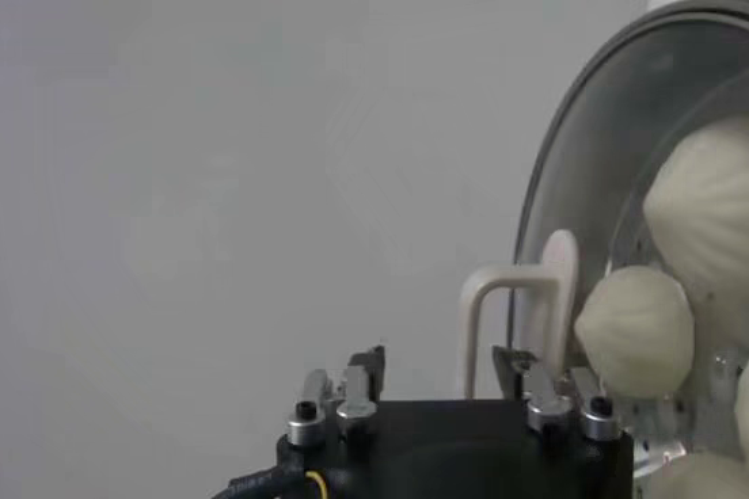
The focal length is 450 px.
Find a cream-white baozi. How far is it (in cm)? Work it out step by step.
Position in the image: (634, 323)
Edge pixels: (634, 267), (634, 396)
Size in the image = 396 − 267 = 129 px
True size ≈ 7.4 cm
Depth = focal length × true size / size in the image = 450 × 7.4 / 129 = 25.8 cm
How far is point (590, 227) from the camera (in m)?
0.297
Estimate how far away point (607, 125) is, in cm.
25.3
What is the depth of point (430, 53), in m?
0.472
